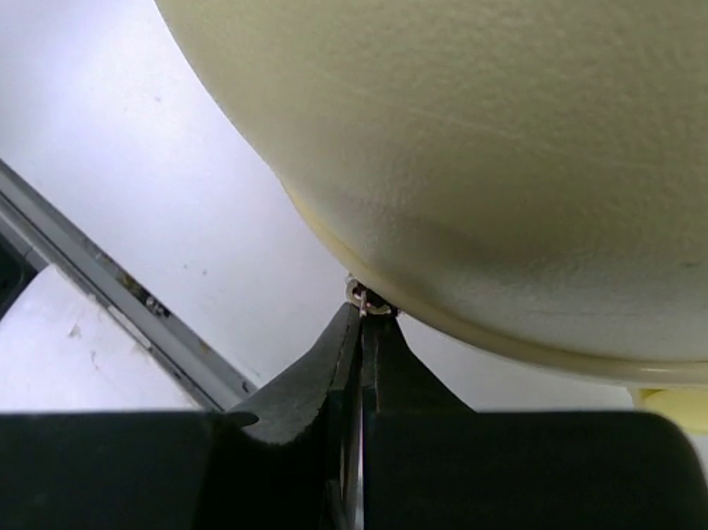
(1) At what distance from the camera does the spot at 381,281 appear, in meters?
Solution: About 0.128 meters.
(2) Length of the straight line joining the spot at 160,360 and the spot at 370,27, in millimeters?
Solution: About 256 millimeters.
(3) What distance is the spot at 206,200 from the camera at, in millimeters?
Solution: About 308 millimeters.
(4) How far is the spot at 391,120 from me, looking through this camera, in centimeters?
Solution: About 8.5 centimeters.
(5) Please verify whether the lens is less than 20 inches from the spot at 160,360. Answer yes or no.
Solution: Yes.
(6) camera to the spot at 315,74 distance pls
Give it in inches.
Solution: About 3.4 inches.
